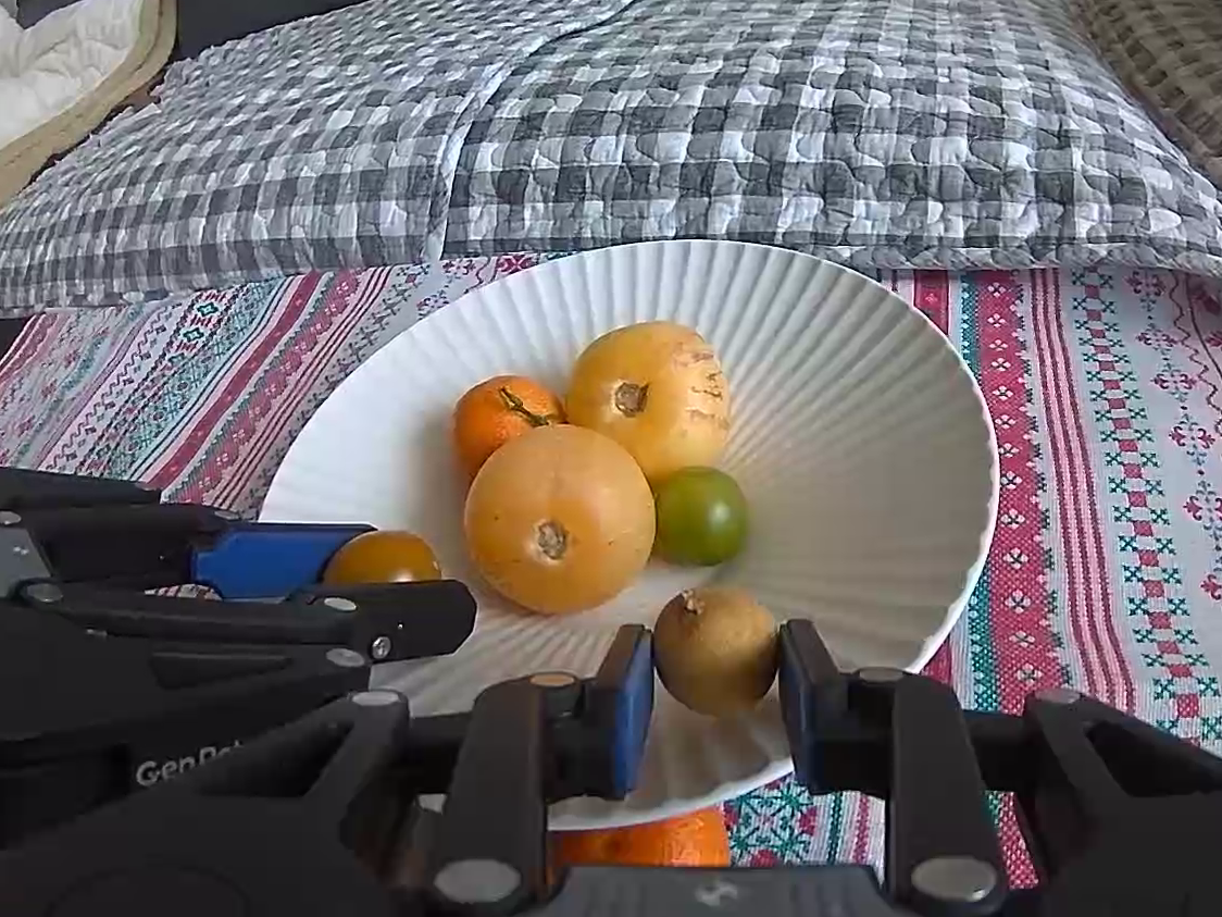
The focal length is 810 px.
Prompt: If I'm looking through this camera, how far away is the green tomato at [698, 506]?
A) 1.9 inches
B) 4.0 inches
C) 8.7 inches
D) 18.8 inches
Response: C)

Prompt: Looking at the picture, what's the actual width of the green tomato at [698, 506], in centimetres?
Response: 2.5 centimetres

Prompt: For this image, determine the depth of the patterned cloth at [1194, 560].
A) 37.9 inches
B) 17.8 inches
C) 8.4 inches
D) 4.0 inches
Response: C)

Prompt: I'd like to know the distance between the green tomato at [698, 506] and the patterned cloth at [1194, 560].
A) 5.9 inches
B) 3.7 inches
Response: A)

